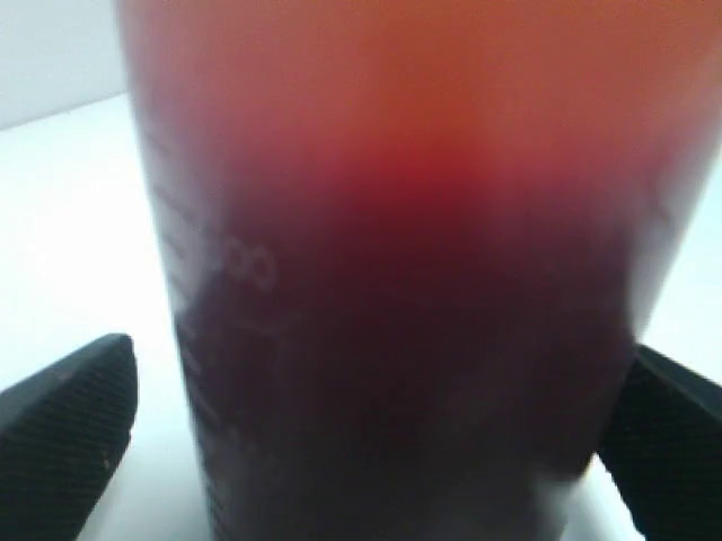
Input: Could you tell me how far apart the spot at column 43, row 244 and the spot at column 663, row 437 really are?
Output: Approx. 0.192 meters.
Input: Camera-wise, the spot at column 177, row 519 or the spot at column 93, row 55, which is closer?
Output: The spot at column 177, row 519.
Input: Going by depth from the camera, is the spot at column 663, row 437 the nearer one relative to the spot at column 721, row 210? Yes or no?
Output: Yes.
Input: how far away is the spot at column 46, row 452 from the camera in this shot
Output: Approx. 0.078 meters.
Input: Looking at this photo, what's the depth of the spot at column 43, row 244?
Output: Approx. 0.194 meters.
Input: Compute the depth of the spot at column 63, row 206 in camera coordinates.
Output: Approx. 0.213 meters.
